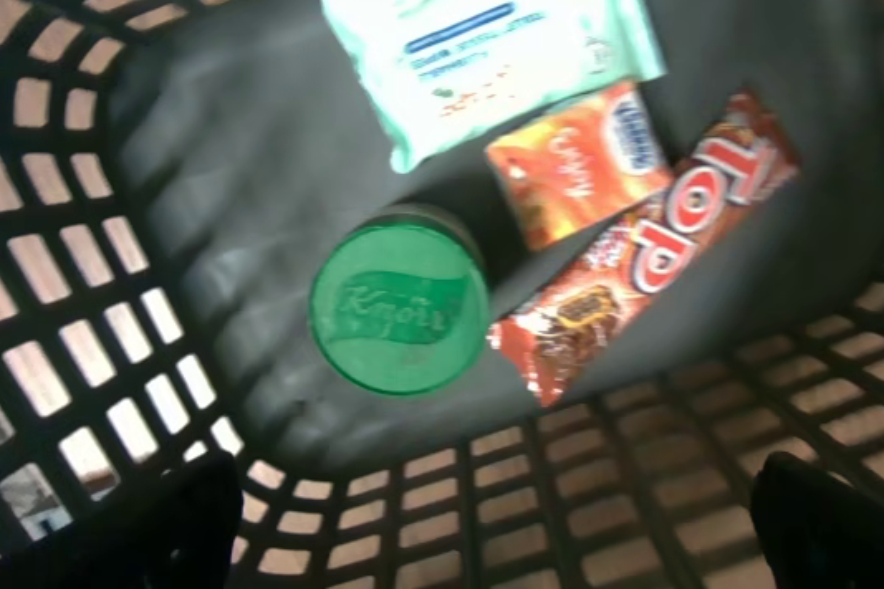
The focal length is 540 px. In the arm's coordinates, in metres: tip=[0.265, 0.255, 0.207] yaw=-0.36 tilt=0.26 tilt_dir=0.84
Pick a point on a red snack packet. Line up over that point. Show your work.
Red snack packet: at (560, 330)
Spot straight below the gripper: (462, 322)
Error right in the image: about 0.052 m
Error up in the image: about -0.024 m
Image right, in the arm's axes = (cos(yaw), sin(yaw)) = (cos(-0.36), sin(-0.36)) = (0.936, -0.352)
Image up, in the arm's axes = (-sin(yaw), cos(yaw)) = (0.352, 0.936)
Move = error right * image right + error up * image up = 0.052 * (0.936, -0.352) + (-0.024) * (0.352, 0.936) = (0.040, -0.041) m
New position = tip + move = (0.265, 0.255) + (0.040, -0.041) = (0.305, 0.214) m
Distance to move = sqrt(0.040^2 + (-0.041)^2) = 0.057 m
Lined up already (within 0.02 m)? 0.057 >= 0.02, so no
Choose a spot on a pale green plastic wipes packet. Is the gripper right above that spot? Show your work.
Pale green plastic wipes packet: at (467, 58)
Spot straight below the gripper: (462, 322)
Error right in the image: about 0.004 m
Error up in the image: about 0.101 m
Image right, in the arm's axes = (cos(yaw), sin(yaw)) = (cos(-0.36), sin(-0.36)) = (0.936, -0.352)
Image up, in the arm's axes = (-sin(yaw), cos(yaw)) = (0.352, 0.936)
Move = error right * image right + error up * image up = 0.004 * (0.936, -0.352) + 0.101 * (0.352, 0.936) = (0.039, 0.093) m
New position = tip + move = (0.265, 0.255) + (0.039, 0.093) = (0.304, 0.348) m
Distance to move = sqrt(0.039^2 + 0.093^2) = 0.101 m
Lined up (within 0.02 m)? 0.101 >= 0.02, so no
